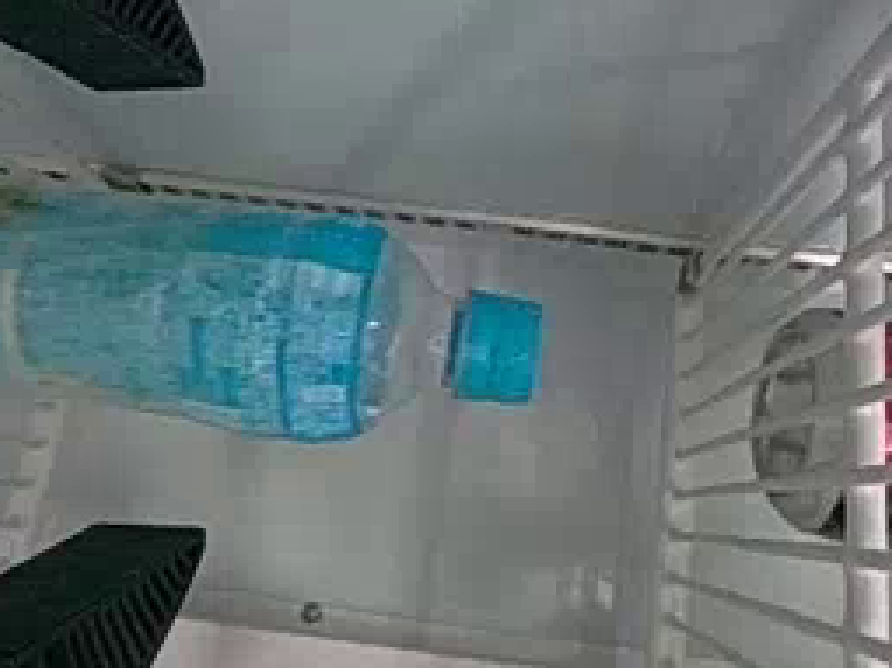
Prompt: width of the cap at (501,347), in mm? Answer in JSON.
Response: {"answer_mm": 25}

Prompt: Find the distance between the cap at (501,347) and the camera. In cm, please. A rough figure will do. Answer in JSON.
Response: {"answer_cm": 20}

